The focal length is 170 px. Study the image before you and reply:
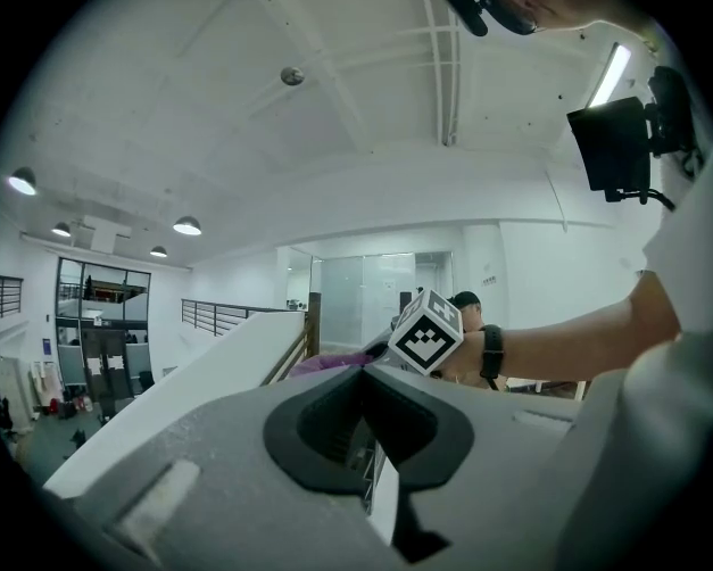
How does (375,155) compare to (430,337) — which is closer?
(430,337)

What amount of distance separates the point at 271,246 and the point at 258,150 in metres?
1.706

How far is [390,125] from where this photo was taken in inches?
71.98

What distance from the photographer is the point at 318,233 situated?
2480 mm

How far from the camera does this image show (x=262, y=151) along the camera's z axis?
2.222 metres

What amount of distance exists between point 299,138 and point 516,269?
3.471 meters

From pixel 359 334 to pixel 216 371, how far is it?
3.220 meters

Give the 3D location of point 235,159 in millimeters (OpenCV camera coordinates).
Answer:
(-2153, -2218, 2255)

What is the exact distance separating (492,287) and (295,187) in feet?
11.779

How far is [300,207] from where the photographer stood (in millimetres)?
2660

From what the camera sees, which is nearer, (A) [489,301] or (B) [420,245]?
(A) [489,301]

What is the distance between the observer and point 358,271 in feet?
14.065

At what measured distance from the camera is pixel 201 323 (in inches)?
158.52

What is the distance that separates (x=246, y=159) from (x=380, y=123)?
2345 mm

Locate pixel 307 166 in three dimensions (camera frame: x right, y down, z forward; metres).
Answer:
(-0.869, -2.095, 2.603)

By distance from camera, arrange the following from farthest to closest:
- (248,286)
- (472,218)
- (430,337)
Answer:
1. (248,286)
2. (472,218)
3. (430,337)

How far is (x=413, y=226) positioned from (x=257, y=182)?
317.9 centimetres

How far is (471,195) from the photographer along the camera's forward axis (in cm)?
175.2

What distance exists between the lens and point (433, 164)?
194.2cm

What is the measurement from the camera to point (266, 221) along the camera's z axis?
2937 mm

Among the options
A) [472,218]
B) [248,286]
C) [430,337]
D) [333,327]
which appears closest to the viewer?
[430,337]

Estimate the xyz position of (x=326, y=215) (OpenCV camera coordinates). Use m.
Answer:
(-0.449, -1.059, 2.465)

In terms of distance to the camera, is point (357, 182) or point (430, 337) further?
point (357, 182)
